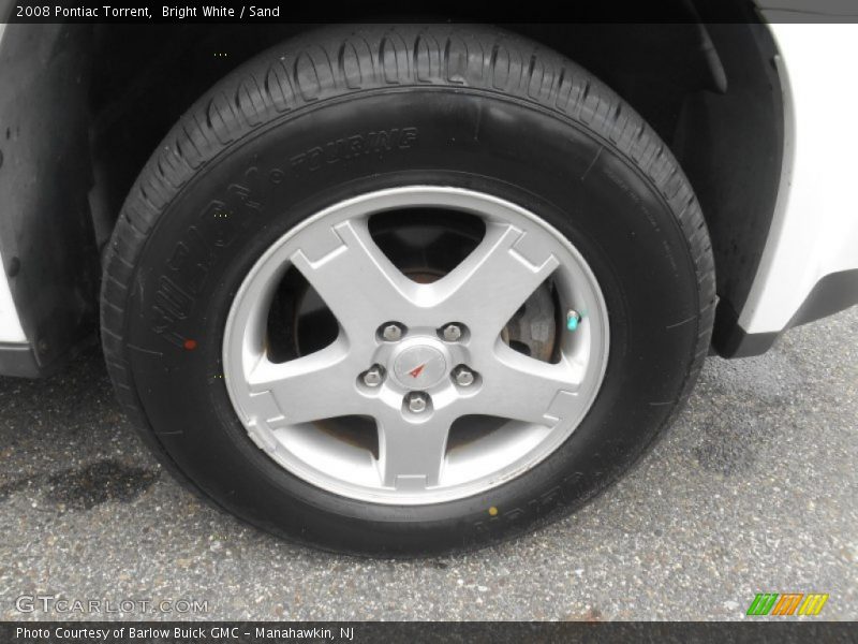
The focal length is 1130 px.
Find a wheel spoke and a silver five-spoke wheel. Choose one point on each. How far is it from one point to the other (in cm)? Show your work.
Wheel spoke: at (493, 280), depth ~ 129.4 cm
Silver five-spoke wheel: at (419, 353), depth ~ 132.5 cm
Offset across the image ~ 11.9 cm
Depth offset = 132.5 - 129.4 = 3.1 cm
Total distance = sqrt(offset across the image**2 + depth offset**2) = sqrt(11.9**2 + 3.1**2) = 12.3 cm
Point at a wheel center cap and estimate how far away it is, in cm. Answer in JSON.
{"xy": [419, 367], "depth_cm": 133.2}
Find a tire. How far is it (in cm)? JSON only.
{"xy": [437, 142], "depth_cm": 120.6}
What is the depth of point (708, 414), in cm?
173.3
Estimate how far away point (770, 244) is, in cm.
132.2
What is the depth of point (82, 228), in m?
1.41
